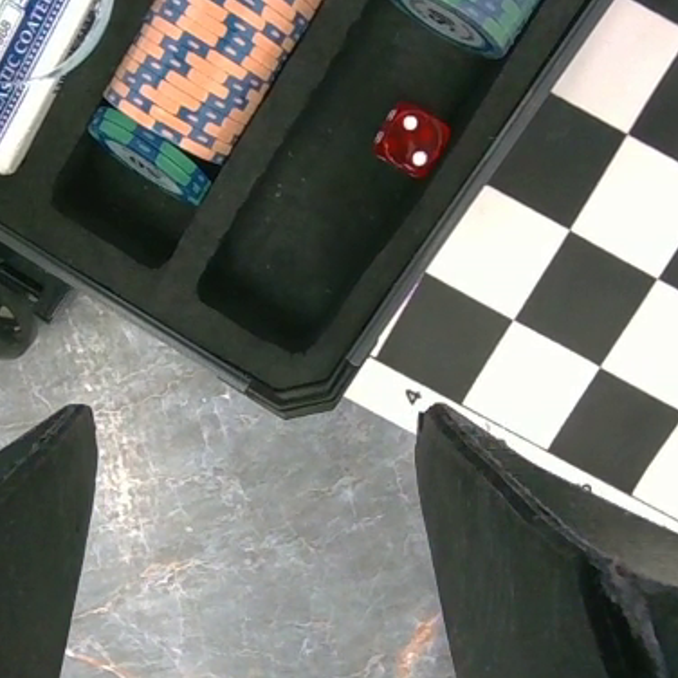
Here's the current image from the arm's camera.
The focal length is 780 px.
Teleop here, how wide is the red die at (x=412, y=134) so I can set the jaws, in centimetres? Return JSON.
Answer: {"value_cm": 1.9}
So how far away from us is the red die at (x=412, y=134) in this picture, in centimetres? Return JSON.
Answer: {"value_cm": 23.0}
